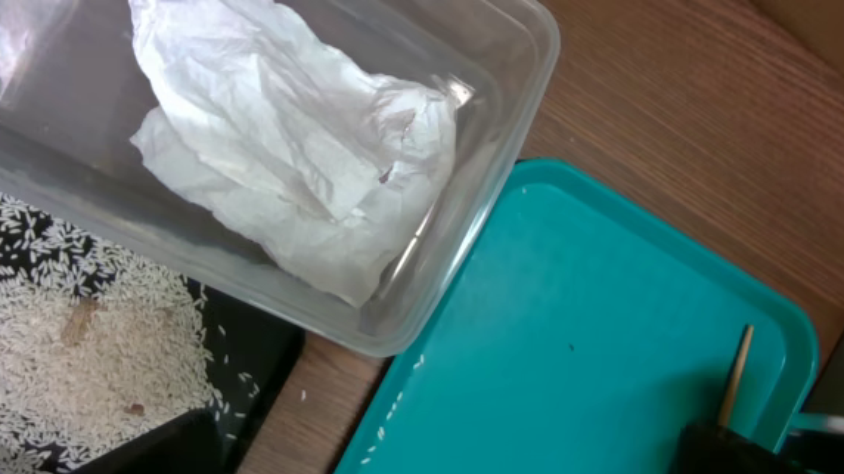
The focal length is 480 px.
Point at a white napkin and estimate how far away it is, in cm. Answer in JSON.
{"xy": [297, 142], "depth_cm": 24.9}
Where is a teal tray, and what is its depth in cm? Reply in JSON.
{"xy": [565, 362], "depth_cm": 34.9}
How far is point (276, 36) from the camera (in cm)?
26.9
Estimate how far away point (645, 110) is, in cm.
35.6
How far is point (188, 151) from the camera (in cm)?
27.2
